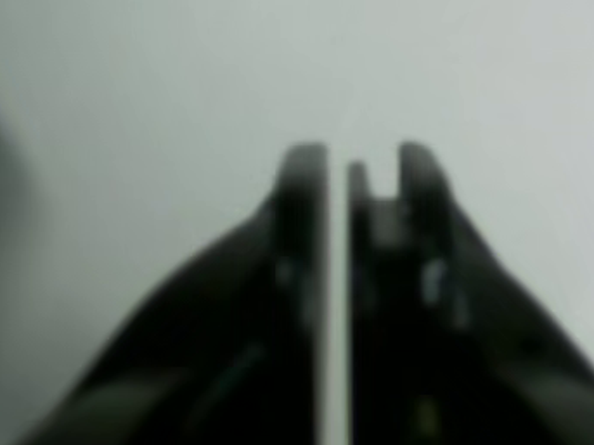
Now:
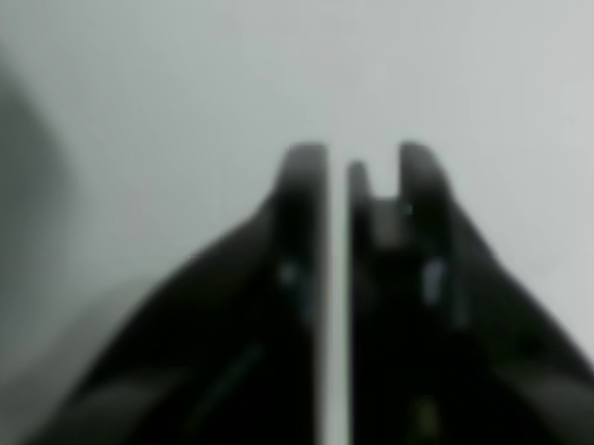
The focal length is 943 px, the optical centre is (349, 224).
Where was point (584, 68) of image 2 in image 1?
[544, 93]
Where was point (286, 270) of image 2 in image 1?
on the gripper
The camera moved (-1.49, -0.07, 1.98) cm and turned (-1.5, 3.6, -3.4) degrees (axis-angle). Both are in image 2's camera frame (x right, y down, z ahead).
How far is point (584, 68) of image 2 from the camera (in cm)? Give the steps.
In image 1: (544, 93)
Lens distortion: small
Without the rotation = (544, 93) rotated by (1.5, -3.6, 3.4) degrees = (492, 79)
Parallax in x = 492 - 584 = -92 px
Pixels from centre = 492 - 349 = 143 px
Depth = (focal length * move right - pixels from centre * move ahead) / parallax = (943 * (-1.49) - 143 * 1.98) / (-92) = (-1405.07 - 283.14) / (-92) = -1688.21 / (-92) = 18.4 cm
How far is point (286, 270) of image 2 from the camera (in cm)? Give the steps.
In image 1: it moves with the camera, so can't triangulate
Estimated depth: about 9.3 cm
